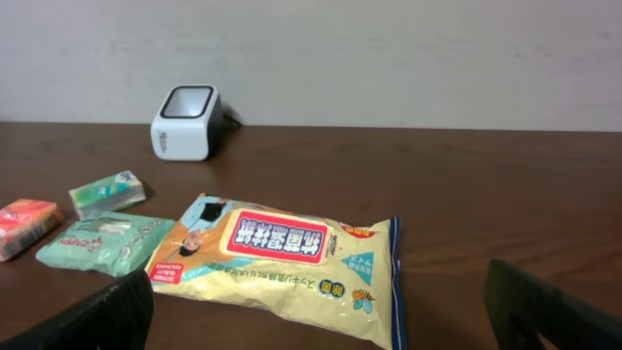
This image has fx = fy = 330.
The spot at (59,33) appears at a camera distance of 55.6cm.
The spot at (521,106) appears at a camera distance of 54.8cm.
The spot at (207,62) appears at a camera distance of 55.8cm.
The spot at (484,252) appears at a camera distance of 32.2cm.
